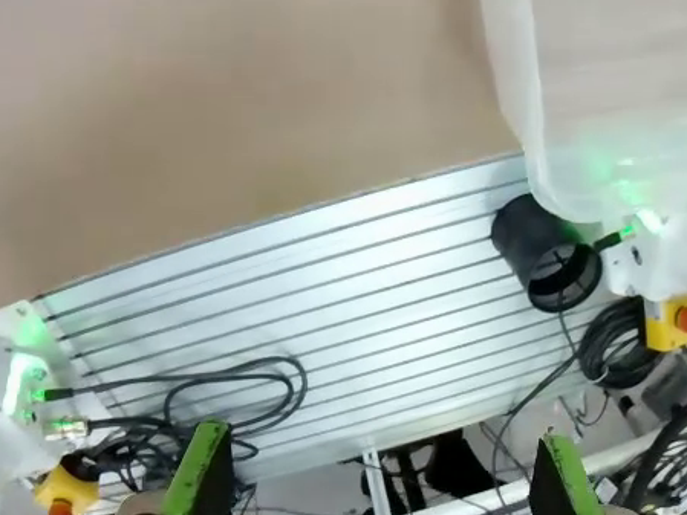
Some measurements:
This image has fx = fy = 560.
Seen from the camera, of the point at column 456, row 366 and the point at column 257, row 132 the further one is the point at column 456, row 366.
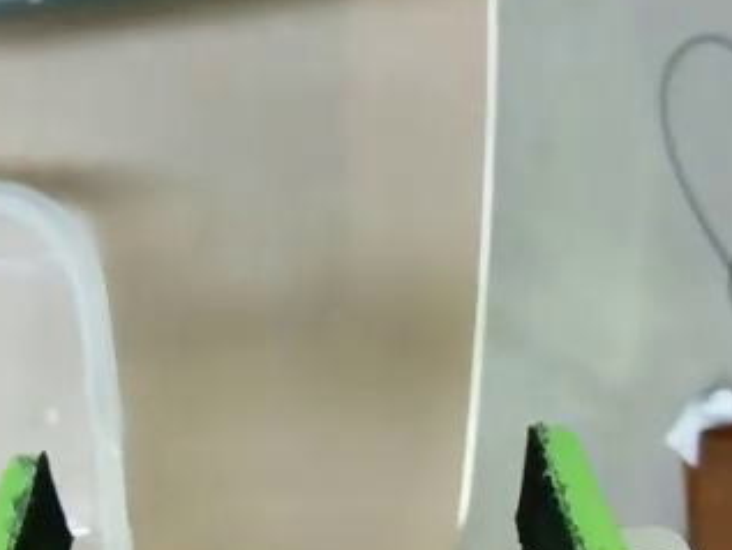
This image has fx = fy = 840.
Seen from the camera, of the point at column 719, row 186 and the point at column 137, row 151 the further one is the point at column 719, row 186.
